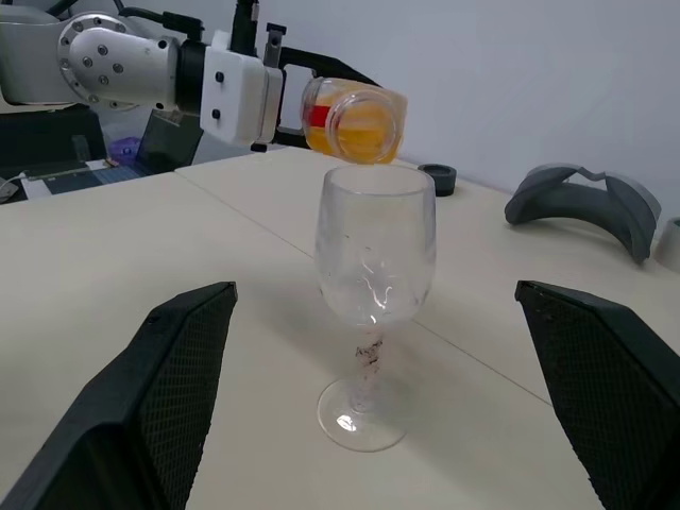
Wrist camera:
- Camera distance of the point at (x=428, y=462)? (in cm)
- About 26.5 cm
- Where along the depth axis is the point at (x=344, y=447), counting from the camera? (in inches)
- About 10.8 in
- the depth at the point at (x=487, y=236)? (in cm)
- About 54.9 cm
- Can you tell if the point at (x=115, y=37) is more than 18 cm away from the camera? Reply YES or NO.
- YES
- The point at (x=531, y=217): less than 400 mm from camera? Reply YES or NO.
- NO
